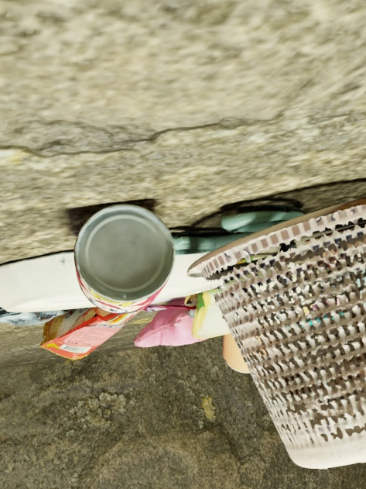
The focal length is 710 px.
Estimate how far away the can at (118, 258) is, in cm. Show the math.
Edge pixels: (123, 204), (123, 313)
Actual span across the view ≈ 7.7 cm
Span in pixels = 313 - 204 = 109 px
Distance from the camera = focal length × actual span / span in pixels = 710 × 7.7 / 109 = 50.2 cm
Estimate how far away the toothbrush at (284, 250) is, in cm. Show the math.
Edge pixels: (295, 241), (289, 298)
Actual span across the view ≈ 6.7 cm
Span in pixels = √((295 - 289)² + (298 - 241)²) = 57 px
Distance from the camera = focal length × actual span / span in pixels = 710 × 6.7 / 57 = 83.5 cm
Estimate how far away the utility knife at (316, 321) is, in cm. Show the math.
Edge pixels: (287, 314), (350, 320)
Actual span across the view ≈ 9.3 cm
Span in pixels = √((350 - 287)² + (320 - 314)²) = 63 px
Distance from the camera = focal length × actual span / span in pixels = 710 × 9.3 / 63 = 104.8 cm
